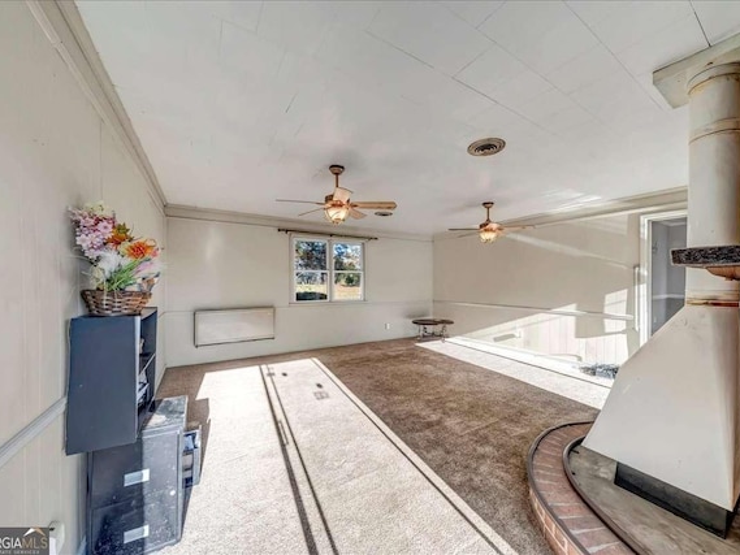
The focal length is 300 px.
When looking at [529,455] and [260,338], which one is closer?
[529,455]

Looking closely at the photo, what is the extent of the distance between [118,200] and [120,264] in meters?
1.24

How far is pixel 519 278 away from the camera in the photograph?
5791mm

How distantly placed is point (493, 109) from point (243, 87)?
1.69 meters

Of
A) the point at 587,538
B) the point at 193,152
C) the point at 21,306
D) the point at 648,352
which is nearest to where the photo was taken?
the point at 21,306

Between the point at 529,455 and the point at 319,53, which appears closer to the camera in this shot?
the point at 319,53

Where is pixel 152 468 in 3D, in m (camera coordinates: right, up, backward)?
(-1.21, -1.07, -1.73)

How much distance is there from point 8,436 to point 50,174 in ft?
3.38

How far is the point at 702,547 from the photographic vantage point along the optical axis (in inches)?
52.5

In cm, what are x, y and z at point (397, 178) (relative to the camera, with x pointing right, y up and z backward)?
(34, 118, -357)

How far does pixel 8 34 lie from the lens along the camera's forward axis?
1.09 meters

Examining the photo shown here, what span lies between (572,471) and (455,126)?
2586mm

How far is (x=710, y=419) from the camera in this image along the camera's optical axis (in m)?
1.40

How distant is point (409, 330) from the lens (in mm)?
7599

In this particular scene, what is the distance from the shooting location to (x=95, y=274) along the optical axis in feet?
5.06

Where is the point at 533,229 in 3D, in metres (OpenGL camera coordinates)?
(3.05, 0.89, -5.42)

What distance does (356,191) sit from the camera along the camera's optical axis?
4.06 meters

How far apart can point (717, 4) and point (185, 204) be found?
5789 millimetres

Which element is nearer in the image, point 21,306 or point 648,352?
point 21,306

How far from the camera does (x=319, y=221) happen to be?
6.11 m

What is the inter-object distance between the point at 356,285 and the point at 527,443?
4.79 m

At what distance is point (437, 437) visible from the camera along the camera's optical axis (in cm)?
270

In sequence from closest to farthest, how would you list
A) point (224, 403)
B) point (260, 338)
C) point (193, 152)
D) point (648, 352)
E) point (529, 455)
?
point (648, 352), point (529, 455), point (193, 152), point (224, 403), point (260, 338)
